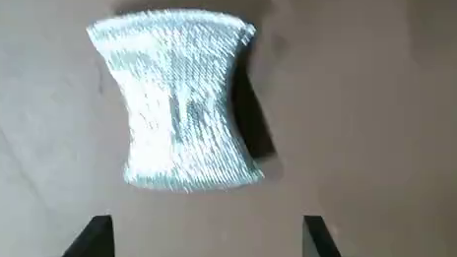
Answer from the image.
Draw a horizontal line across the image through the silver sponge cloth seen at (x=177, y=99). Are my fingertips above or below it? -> Below.
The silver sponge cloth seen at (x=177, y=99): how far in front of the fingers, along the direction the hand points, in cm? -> 8.6 centimeters.
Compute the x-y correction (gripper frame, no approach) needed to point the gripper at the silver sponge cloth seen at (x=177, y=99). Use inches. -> 1.0 inches to the left, 1.6 inches up.
